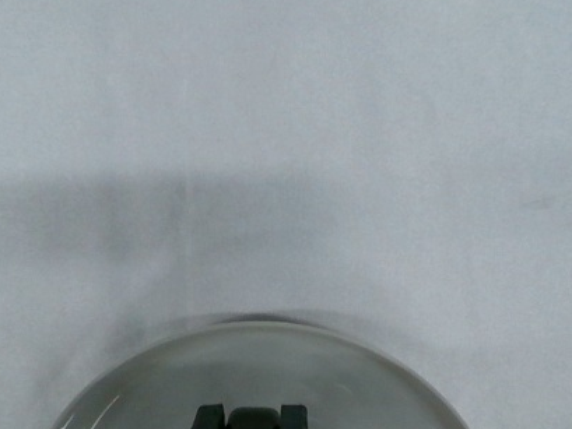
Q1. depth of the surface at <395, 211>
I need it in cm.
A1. 19.8 cm

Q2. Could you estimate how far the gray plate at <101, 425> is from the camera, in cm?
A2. 19.0 cm

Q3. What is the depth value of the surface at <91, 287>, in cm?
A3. 20.3 cm

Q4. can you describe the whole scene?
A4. most of the view is a plain, pale gray-white surface with a soft shadow on the left. the curved edge of a shiny grayish dish comes in at the bottom, and the dark tips of the gripper are in front of it. the dish looks empty in the part that's visible.

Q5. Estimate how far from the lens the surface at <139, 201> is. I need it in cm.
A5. 20.0 cm

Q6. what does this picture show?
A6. a round, grayish plate-like dish partly in view on a pale surface, with dark gripper fingers at the bottom edge.

